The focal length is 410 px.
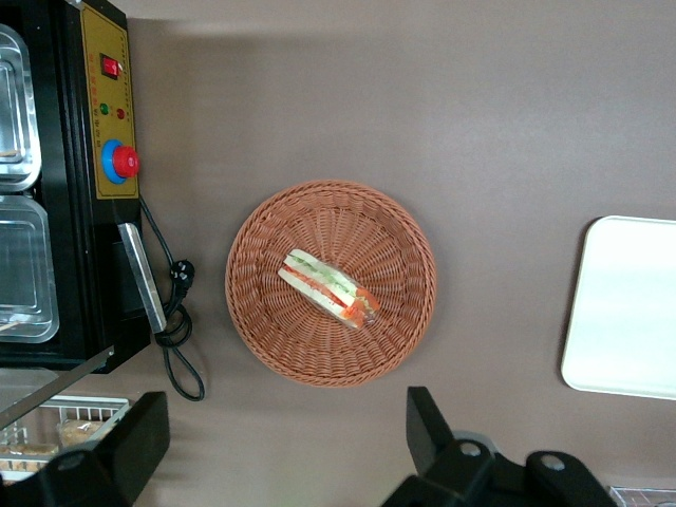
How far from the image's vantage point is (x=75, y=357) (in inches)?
19.74

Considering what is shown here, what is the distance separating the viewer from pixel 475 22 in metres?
0.55

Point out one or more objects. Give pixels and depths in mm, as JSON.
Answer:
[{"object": "cream tray", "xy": [623, 306], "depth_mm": 592}, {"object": "sandwich", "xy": [330, 288], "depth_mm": 523}, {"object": "black control box", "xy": [107, 158], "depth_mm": 522}, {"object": "round reddish-brown basket", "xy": [318, 370], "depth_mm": 607}]

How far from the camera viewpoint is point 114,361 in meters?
0.55

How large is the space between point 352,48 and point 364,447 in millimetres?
606

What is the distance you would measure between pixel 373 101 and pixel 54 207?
42.6cm

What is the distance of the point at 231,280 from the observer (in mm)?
587

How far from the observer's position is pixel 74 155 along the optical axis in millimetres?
477

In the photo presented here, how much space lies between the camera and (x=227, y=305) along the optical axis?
0.64 m

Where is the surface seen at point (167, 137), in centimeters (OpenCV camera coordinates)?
(-25.7, -17.9, 60.5)

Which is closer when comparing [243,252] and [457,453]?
[457,453]

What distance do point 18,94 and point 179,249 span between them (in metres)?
0.27

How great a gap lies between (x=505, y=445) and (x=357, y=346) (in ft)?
0.94

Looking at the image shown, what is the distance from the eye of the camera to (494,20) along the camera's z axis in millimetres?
551

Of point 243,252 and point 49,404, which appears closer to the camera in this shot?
point 243,252

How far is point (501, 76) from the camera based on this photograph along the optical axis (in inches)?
22.08

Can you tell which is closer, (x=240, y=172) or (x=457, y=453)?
(x=457, y=453)

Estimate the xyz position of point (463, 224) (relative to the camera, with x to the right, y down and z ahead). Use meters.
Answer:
(0.178, -0.050, 0.595)
